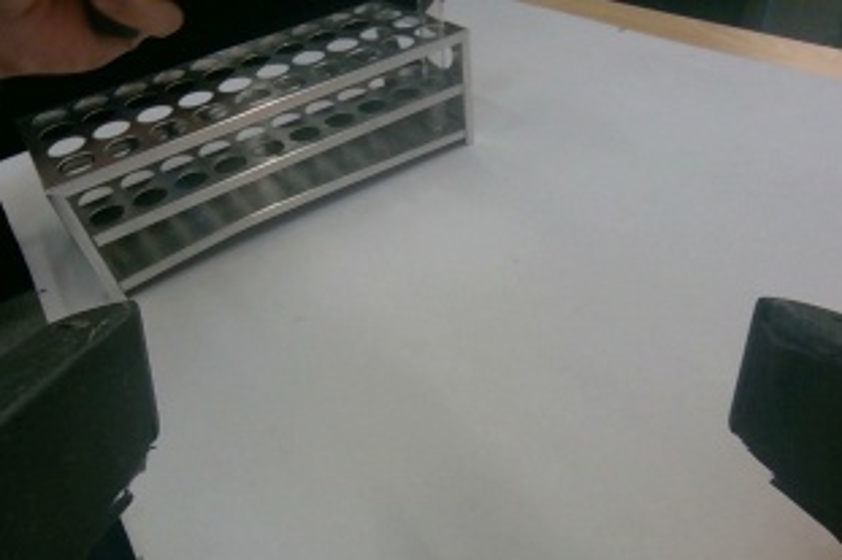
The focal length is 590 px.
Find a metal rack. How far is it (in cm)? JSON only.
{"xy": [331, 90], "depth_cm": 31.7}
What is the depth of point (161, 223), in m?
0.321
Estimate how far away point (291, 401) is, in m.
0.252
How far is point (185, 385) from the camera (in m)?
0.267
